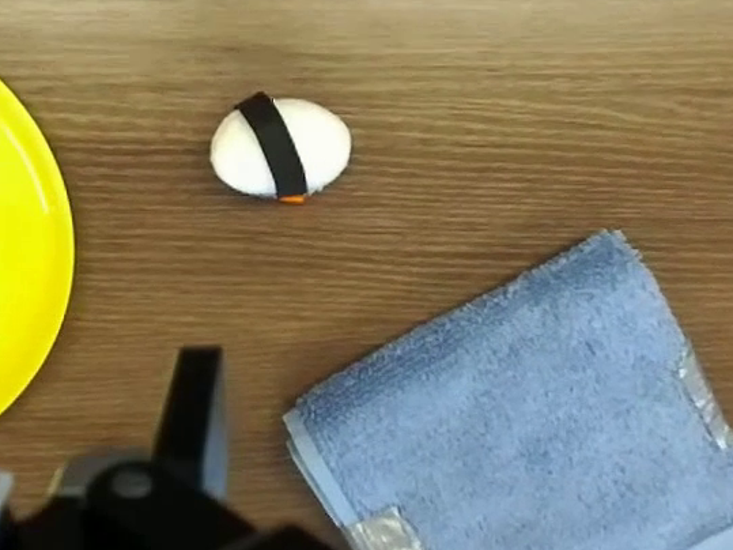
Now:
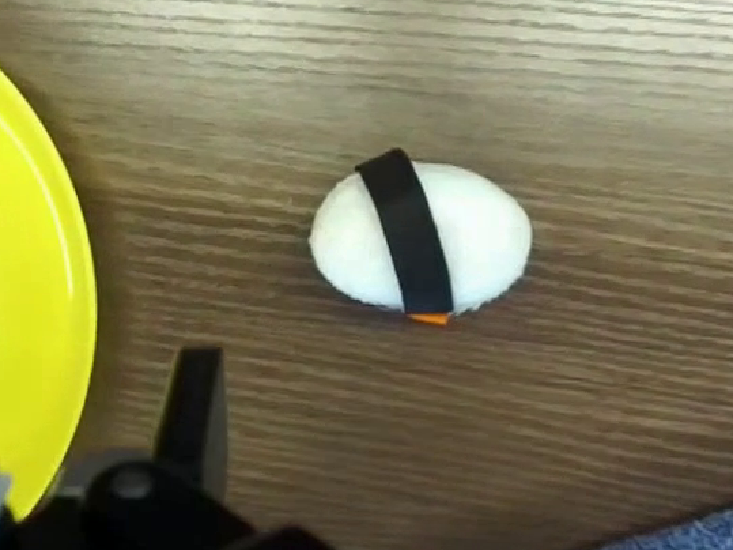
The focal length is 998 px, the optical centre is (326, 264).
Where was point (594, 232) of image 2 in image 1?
[388, 131]
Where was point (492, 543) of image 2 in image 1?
[348, 339]
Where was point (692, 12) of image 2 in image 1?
out of view
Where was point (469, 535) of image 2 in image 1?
[333, 336]
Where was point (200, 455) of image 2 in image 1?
on the gripper
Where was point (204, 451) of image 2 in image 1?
on the gripper
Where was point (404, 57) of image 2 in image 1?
[254, 28]
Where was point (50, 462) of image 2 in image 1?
[50, 327]
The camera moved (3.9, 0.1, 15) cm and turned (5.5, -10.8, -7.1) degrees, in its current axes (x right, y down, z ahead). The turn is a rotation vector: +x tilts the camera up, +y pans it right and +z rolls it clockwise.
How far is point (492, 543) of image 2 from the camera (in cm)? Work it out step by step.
In image 1: (348, 339)
Lens distortion: small
Without the rotation = (348, 339) rotated by (-5.5, 10.8, 7.1) degrees = (524, 453)
Parallax in y = 453 - 543 = -90 px
Pixels from centre = 453 - 264 = 189 px
Depth = (focal length · move down - pixels from centre · move ahead) / parallax = (998 · 0.1 - 189 · 15) / (-90) = (99.8 - 2835) / (-90) = -2735.2 / (-90) = 30.4 cm
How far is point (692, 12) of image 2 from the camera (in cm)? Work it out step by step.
In image 1: out of view, so can't triangulate
Estimated depth ≈ 28.3 cm
